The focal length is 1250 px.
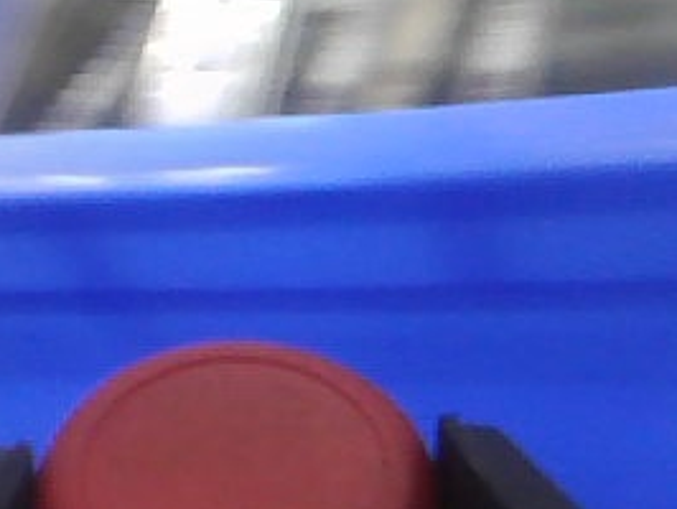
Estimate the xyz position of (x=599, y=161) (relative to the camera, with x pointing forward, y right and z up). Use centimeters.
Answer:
(19.1, 3.8, 1.4)

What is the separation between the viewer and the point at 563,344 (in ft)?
0.745

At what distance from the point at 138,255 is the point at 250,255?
0.068 feet

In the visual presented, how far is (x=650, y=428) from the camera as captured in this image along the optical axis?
0.810ft

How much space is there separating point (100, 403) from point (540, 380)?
0.121 meters

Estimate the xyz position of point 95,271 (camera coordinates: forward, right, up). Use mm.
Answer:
(227, -44, -3)

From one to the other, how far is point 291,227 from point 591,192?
4.8 centimetres

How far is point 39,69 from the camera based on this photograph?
1.567 feet

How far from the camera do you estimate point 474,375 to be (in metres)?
0.239

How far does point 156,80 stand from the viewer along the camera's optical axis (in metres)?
0.466

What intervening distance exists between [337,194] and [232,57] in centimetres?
27.5

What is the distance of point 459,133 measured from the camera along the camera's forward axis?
199 mm

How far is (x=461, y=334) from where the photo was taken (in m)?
0.228

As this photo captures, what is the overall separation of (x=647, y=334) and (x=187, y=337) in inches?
3.30

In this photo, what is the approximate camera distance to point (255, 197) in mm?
204

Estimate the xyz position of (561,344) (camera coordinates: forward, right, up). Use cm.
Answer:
(22.7, 3.9, -1.6)

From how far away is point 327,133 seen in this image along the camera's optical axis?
20.6cm
